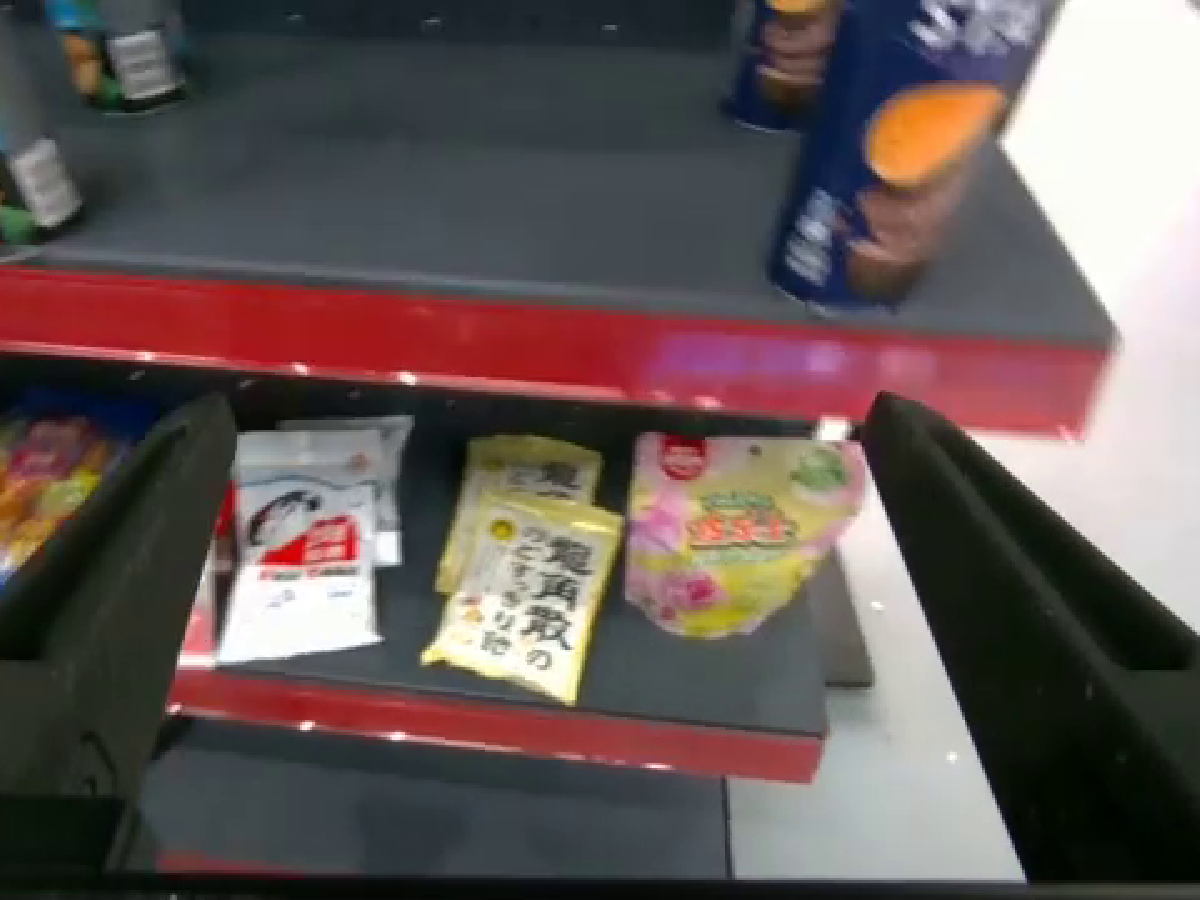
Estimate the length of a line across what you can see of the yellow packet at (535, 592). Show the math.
True span ≈ 12.0 cm
Edges: (463, 572), (595, 610)
Apparent span = √((595 − 463)² + (610 − 572)²) = 137 px
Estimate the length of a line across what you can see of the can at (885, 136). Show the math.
True span ≈ 6.1 cm
Edges: (819, 112), (976, 170)
Apparent span = √((976 − 819)² + (170 − 112)²) = 167 px
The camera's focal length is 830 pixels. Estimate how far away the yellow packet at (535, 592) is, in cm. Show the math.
Distance from the camera = focal length × true span ÷ apparent span = 830 × 12.0 ÷ 137 = 72.7 cm
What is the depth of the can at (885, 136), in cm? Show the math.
Distance from the camera = focal length × true span ÷ apparent span = 830 × 6.1 ÷ 167 = 30.3 cm
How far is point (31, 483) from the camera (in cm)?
79.9
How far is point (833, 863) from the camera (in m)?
1.118
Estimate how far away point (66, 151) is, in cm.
46.8
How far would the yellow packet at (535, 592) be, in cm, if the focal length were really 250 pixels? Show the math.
Distance from the camera = focal length × true span ÷ apparent span = 250 × 12.0 ÷ 137 = 21.9 cm
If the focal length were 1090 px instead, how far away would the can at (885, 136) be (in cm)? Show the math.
Distance from the camera = focal length × true span ÷ apparent span = 1090 × 6.1 ÷ 167 = 39.8 cm
